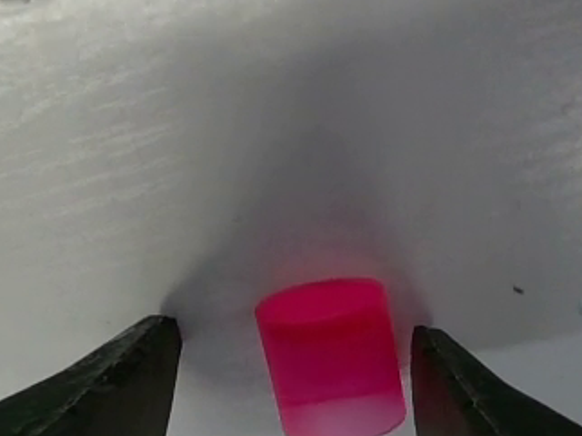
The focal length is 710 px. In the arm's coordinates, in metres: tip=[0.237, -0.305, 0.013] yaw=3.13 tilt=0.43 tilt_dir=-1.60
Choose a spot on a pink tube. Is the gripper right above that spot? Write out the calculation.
Pink tube: pixel (328, 333)
Where the gripper would land: (289, 338)
Gap right in the image ≈ 0.008 m
Gap up in the image ≈ 0.007 m
Image right, in the arm's axes = (cos(yaw), sin(yaw)) = (cos(3.13), sin(3.13)) = (-1.000, 0.012)
Image up, in the arm's axes = (-sin(yaw), cos(yaw)) = (-0.012, -1.000)
Move = gap right × image right + gap up × image up = 0.008 × (-1.000, 0.012) + 0.007 × (-0.012, -1.000) = (-0.008, -0.007) m
New position = tip + move = (0.237, -0.305) + (-0.008, -0.007) = (0.229, -0.312) m
Distance to move = √((-0.008)² + (-0.007)²) = 0.011 m
Lined up (within 0.02 m)? 0.011 < 0.02, so yes
